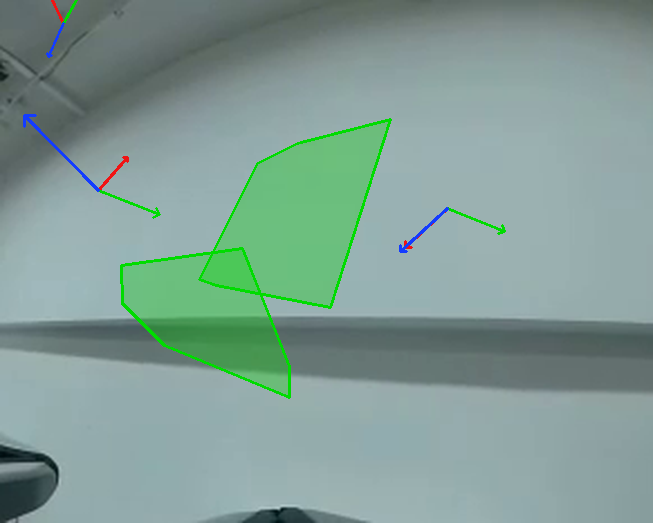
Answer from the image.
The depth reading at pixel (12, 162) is 2.78 metres.
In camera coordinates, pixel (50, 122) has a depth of 2.37 metres.
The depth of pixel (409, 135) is 1.10 metres.
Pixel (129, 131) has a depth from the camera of 1.79 metres.
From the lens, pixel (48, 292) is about 1.51 metres away.
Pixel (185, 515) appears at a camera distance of 0.94 metres.
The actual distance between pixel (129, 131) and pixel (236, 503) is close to 2.00 metres.
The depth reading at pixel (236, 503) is 0.92 metres.
